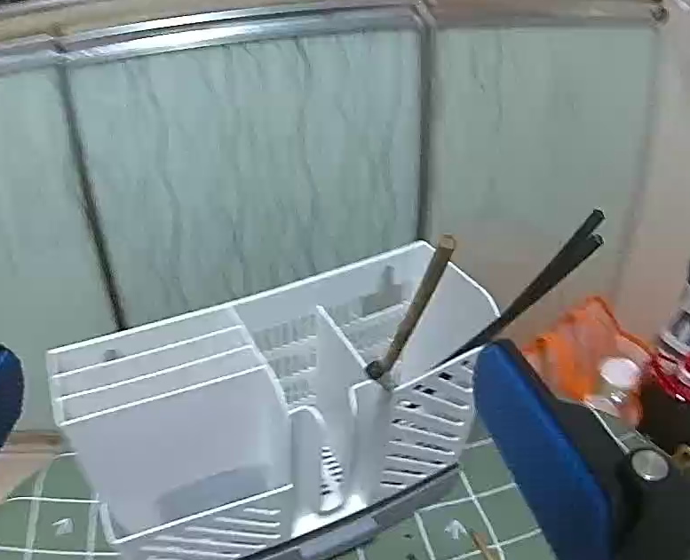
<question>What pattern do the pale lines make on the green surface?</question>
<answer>A grid of squares</answer>
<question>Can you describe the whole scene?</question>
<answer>A white plastic holder with several compartments stands on a green surface marked with pale lines, with some thin sticks leaning in it. Behind it are pale, framed panels, and to the right are an orange item and a small container with a white lid. Blue and black gripper parts show at the edges of the view.</answer>
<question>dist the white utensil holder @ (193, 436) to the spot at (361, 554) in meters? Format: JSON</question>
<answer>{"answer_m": 0.182}</answer>
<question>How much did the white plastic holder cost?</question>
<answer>I can't tell its price from the photo.</answer>
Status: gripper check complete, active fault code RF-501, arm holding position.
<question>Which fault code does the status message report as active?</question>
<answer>RF-501</answer>
